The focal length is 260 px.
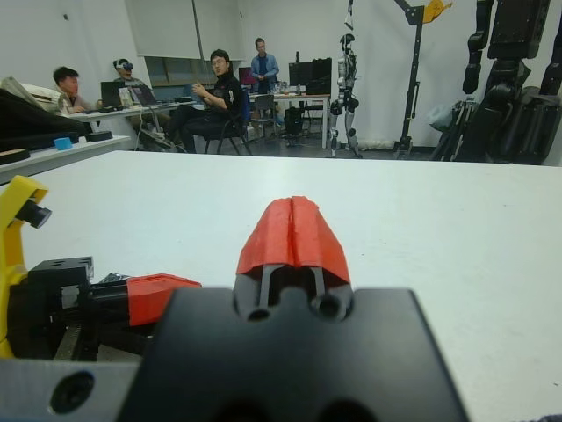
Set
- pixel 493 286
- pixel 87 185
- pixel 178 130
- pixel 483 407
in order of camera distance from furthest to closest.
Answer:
pixel 178 130 → pixel 87 185 → pixel 493 286 → pixel 483 407

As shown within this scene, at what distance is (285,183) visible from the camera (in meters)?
0.56

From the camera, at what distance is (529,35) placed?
992 mm

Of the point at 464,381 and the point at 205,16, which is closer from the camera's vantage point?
the point at 464,381

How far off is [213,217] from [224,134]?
236.8cm

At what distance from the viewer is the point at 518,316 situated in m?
0.22

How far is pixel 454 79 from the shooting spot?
2.61 m

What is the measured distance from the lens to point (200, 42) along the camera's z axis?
11.946 feet

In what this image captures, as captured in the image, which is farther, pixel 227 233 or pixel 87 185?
pixel 87 185

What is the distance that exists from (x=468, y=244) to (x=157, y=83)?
13.236ft

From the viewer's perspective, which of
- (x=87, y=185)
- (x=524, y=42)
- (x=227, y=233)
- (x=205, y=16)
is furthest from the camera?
(x=205, y=16)

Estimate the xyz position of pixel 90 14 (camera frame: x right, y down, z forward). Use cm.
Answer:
(-198.0, -211.2, 250.6)

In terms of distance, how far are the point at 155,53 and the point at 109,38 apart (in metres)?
0.58

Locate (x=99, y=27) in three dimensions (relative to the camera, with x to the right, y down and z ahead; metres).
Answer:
(-1.941, -2.041, 2.605)

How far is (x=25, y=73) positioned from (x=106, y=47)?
2.798ft

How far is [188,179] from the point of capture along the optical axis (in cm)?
61.3

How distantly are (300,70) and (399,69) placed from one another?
1165mm

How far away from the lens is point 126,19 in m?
2.80

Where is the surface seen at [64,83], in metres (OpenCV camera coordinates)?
(-2.003, -1.278, 2.279)

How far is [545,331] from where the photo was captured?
20.1 centimetres

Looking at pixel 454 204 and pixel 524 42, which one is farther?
pixel 524 42

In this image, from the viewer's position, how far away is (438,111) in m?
2.77

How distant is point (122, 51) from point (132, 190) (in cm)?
330.5
